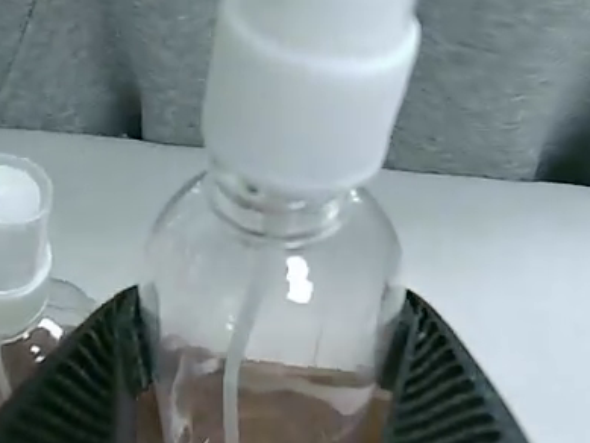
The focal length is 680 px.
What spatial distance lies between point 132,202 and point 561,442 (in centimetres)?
22.7

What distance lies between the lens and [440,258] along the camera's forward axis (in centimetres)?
32.5

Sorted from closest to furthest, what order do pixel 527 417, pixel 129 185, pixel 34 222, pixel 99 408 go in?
1. pixel 99 408
2. pixel 34 222
3. pixel 527 417
4. pixel 129 185

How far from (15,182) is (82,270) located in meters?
0.192

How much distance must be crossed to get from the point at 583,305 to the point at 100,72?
254 mm

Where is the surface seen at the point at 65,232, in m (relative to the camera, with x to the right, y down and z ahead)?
(-0.115, 0.006, 0.340)

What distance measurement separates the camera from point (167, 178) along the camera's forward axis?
0.365 m

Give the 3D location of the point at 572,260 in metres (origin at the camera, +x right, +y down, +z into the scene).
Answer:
(0.130, 0.018, 0.326)

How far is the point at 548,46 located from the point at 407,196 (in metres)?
0.099

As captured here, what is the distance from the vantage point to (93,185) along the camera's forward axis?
0.363 m

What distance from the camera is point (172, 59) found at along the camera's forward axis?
32.0 cm

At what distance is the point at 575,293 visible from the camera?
31.2 centimetres

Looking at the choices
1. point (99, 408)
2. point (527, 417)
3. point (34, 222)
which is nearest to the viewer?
point (99, 408)

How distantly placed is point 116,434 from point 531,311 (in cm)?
24.5

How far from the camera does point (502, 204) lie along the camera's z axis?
352 millimetres

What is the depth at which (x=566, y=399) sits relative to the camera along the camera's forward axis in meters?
0.272

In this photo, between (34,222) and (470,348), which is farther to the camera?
(470,348)

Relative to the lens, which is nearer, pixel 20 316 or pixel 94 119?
pixel 20 316

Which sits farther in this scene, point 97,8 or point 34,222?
point 97,8

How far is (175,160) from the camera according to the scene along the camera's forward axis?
1.228 feet

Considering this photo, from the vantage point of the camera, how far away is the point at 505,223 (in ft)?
1.124

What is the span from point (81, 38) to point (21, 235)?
0.214 meters

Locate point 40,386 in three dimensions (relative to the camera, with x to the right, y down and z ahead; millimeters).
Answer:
(-38, 25, 101)
